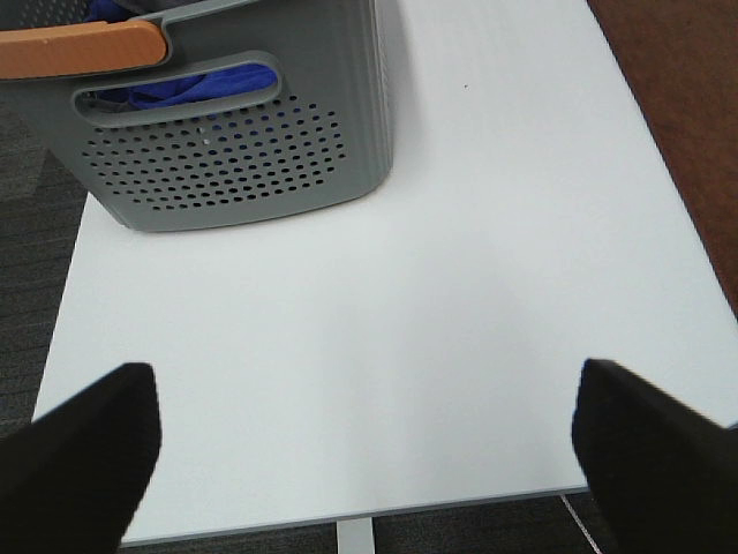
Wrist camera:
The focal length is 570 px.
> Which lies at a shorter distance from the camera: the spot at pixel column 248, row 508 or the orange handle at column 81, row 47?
It looks like the orange handle at column 81, row 47 is nearer.
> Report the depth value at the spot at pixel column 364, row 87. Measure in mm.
Roughly 359 mm from the viewpoint.
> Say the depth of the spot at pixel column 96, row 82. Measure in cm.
It's roughly 31.5 cm from the lens.
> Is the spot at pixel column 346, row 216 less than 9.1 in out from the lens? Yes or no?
no
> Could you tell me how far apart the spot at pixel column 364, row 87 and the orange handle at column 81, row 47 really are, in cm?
15.8 cm or so.
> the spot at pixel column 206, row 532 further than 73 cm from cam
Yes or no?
no
